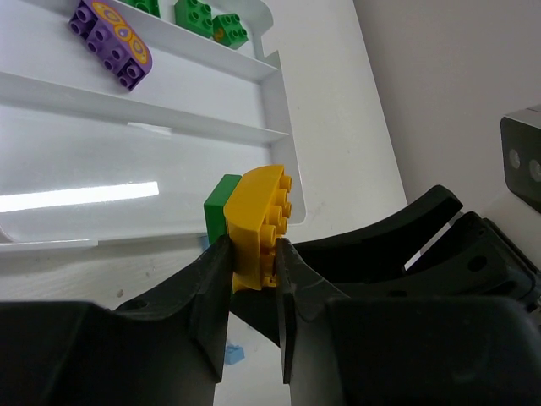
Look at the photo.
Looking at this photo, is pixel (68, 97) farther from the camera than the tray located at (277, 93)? no
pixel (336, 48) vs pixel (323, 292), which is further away pixel (336, 48)
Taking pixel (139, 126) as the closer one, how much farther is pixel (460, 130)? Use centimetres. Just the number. 33.3
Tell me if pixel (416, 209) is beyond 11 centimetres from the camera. yes
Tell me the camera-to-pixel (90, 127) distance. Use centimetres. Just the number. 24.8
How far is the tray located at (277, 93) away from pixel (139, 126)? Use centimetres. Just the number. 17.1
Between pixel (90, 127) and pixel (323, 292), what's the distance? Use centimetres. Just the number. 23.6
